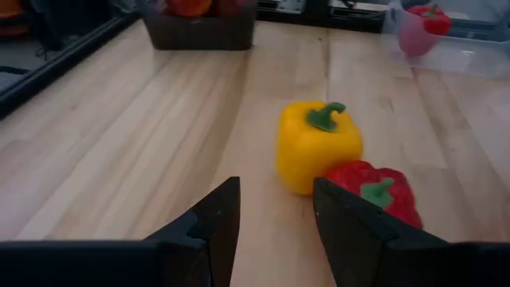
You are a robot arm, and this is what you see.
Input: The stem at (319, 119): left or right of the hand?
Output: right
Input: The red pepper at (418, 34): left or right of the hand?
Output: right
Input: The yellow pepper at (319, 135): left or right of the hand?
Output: right
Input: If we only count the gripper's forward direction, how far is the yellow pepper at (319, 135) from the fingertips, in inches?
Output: 3.7 in
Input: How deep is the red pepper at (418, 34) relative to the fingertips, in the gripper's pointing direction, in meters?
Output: 0.323 m
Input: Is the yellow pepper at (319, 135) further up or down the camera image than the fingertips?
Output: up
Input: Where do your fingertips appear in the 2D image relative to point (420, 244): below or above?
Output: above
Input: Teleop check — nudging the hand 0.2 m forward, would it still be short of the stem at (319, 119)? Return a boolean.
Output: false
